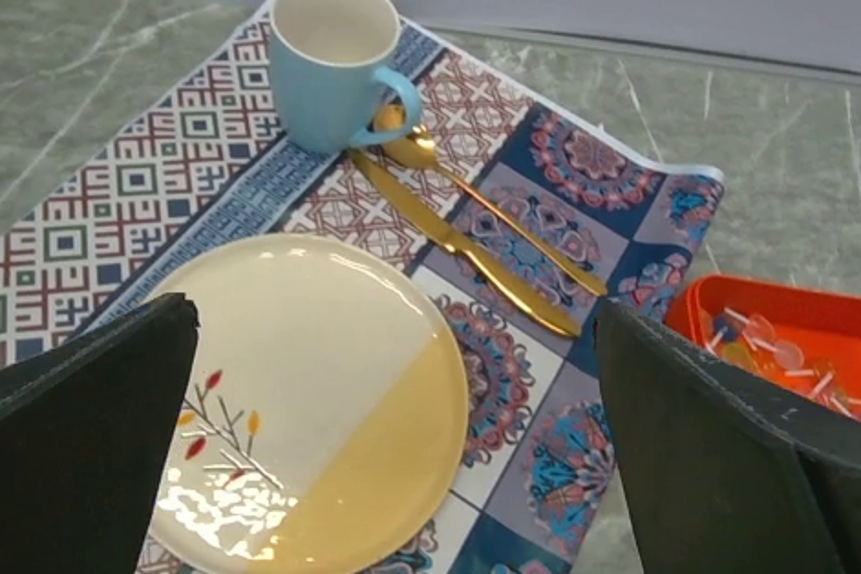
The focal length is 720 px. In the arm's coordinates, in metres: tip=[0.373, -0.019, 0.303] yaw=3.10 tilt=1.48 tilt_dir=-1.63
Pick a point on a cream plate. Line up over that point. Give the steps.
Cream plate: at (320, 437)
Where the gripper would land: (300, 554)
Error right in the image ≈ 0.005 m
Error up in the image ≈ 0.062 m
Image right, in the arm's axes = (cos(yaw), sin(yaw)) = (cos(3.10), sin(3.10)) = (-0.999, 0.042)
Image up, in the arm's axes = (-sin(yaw), cos(yaw)) = (-0.042, -0.999)
Move = error right × image right + error up × image up = 0.005 × (-0.999, 0.042) + 0.062 × (-0.042, -0.999) = (-0.008, -0.062) m
New position = tip + move = (0.373, -0.019) + (-0.008, -0.062) = (0.365, -0.081) m
Distance to move = √((-0.008)² + (-0.062)²) = 0.063 m
Lined up to begin with (within 0.02 m)? 0.063 ≥ 0.02, so no
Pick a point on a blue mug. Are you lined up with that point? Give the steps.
Blue mug: at (333, 24)
Where the gripper would land: (300, 554)
Error right in the image ≈ -0.017 m, after correcting for the viewing angle (in raw pixels, the point is right of the landing spot)
Error up in the image ≈ 0.314 m
Image right, in the arm's axes = (cos(yaw), sin(yaw)) = (cos(3.10), sin(3.10)) = (-0.999, 0.042)
Image up, in the arm's axes = (-sin(yaw), cos(yaw)) = (-0.042, -0.999)
Move = error right × image right + error up × image up = -0.017 × (-0.999, 0.042) + 0.314 × (-0.042, -0.999) = (0.004, -0.314) m
New position = tip + move = (0.373, -0.019) + (0.004, -0.314) = (0.377, -0.333) m
Distance to move = √(0.004² + (-0.314)²) = 0.314 m
Lined up (within 0.02 m)? 0.314 ≥ 0.02, so no
